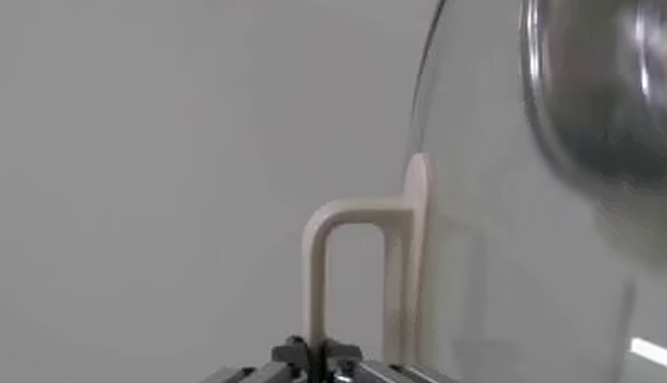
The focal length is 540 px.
Quick one: depth of the point at (280,189) in millimetres? Answer in JSON. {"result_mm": 574}
Can you tell how far the point at (18,101) is from the camera in millimetres? Answer in JSON. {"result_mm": 548}
How far back from the lens is the point at (184,5) in millimetres? Answer in JSON. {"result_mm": 544}
Please tell me the depth of the point at (109,97) as seen from the camera. (Unit: millimetres) Answer in JSON. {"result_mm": 553}
If I'm looking through this camera, how far away is the point at (165,27) in millimetres? Answer in JSON. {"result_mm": 546}
